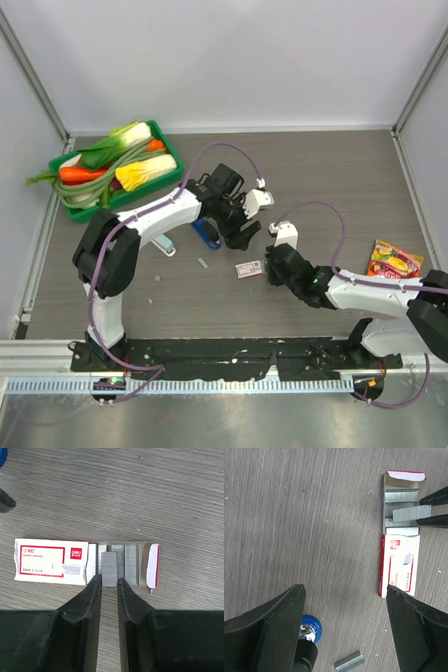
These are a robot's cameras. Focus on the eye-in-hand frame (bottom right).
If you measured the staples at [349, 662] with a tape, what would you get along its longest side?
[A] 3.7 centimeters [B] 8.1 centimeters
A

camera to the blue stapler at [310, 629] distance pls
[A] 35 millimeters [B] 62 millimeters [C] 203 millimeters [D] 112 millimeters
C

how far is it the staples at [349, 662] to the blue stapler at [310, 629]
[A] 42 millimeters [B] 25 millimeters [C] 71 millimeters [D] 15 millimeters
C

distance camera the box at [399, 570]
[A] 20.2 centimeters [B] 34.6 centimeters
A

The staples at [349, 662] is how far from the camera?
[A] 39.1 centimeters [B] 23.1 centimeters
B

